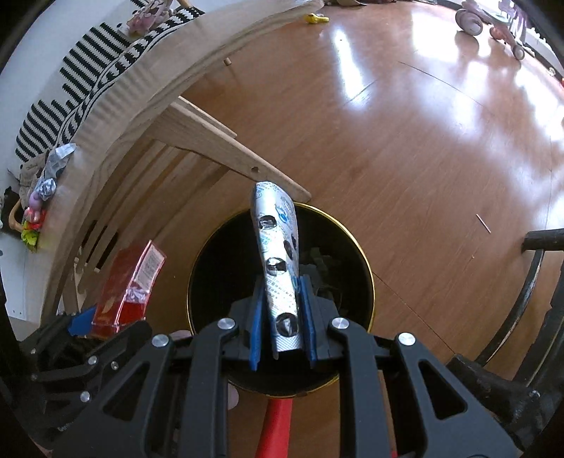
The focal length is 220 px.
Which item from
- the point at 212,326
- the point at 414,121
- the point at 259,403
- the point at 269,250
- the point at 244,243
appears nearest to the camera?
the point at 212,326

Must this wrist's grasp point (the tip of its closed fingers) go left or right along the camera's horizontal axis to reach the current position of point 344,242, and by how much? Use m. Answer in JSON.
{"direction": "right", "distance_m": 0.076}

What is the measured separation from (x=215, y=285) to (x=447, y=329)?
532mm

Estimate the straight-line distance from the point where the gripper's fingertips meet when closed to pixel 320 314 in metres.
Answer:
0.047

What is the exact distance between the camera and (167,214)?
580mm

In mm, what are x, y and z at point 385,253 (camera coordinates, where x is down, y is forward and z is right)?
(54, 471, 239)

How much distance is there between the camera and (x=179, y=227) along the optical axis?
2.148 ft

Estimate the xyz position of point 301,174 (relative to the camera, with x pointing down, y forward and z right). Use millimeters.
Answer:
(-160, 601, 51)

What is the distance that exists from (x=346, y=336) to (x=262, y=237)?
0.070 meters

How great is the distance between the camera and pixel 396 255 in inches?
18.16

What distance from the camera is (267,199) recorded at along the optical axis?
0.441 ft

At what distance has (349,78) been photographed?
2.250ft

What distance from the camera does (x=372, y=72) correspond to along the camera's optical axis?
0.669m

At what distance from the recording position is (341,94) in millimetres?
664

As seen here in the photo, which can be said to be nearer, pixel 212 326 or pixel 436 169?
pixel 212 326

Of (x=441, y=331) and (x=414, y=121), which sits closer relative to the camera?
(x=441, y=331)

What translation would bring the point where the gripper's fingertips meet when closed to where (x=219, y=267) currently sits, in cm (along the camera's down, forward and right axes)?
(2.1, 19.6, -10.2)

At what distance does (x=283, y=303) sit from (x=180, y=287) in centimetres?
61.1

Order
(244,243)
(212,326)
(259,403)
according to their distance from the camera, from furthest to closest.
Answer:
(259,403) → (244,243) → (212,326)

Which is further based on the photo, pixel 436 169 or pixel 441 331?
pixel 436 169

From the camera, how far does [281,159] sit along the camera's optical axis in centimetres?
63.9

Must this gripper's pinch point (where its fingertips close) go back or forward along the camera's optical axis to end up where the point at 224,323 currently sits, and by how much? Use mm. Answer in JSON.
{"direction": "back", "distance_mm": 54}

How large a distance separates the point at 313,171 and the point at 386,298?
386 mm

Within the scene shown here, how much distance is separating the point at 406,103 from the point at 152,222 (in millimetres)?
945

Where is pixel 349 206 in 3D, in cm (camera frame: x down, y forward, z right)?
(-6.3, 53.1, 16.8)

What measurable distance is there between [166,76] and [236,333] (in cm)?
19.9

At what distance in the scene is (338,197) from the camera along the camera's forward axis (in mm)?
547
